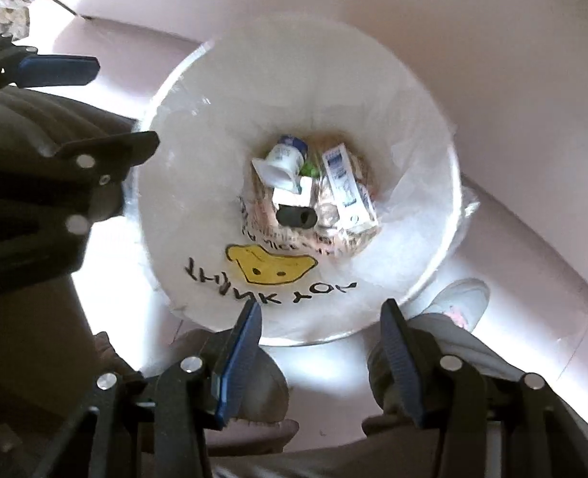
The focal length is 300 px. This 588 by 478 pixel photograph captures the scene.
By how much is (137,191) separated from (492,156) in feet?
1.248

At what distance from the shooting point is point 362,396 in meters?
0.474

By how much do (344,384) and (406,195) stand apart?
0.369m

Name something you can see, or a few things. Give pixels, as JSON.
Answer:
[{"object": "white-and-blue carton", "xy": [347, 183]}, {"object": "black cylinder", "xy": [296, 216]}, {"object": "white yogurt cup", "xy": [282, 162]}]

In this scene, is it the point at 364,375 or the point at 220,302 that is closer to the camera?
the point at 220,302

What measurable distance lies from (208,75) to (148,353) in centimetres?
57.2

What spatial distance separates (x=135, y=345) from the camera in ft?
1.842

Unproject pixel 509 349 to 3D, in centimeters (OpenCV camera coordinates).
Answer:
(40.9, 21.6, 42.6)

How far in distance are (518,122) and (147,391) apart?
33.1 cm

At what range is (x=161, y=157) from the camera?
22.8 centimetres

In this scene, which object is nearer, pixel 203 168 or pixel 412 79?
pixel 412 79

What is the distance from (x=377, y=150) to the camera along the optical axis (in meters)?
0.335

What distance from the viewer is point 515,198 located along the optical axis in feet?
1.085

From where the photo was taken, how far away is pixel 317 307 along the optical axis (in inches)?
9.68

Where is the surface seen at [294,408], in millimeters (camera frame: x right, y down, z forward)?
(-6, 319, 494)

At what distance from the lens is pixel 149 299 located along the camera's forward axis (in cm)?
54.9

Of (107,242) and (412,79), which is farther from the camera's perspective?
(107,242)

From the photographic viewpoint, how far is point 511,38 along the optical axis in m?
0.126
